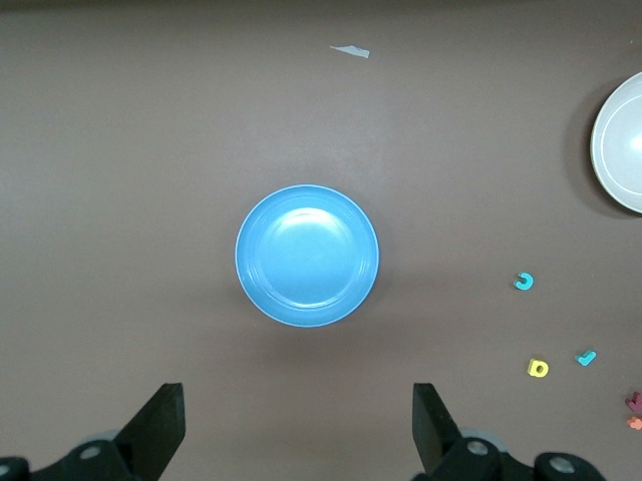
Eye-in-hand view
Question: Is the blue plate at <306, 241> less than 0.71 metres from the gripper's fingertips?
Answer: yes

